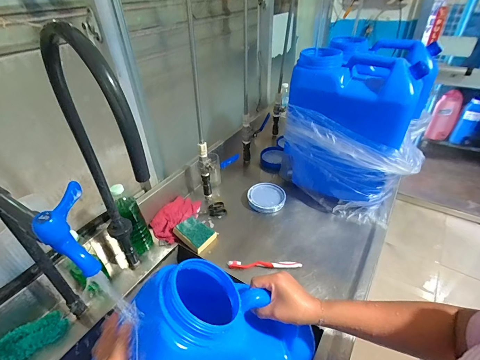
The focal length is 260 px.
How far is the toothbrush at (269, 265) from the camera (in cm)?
67.9
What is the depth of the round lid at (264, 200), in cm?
86.8
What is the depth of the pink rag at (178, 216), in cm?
80.9
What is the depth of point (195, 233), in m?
0.73
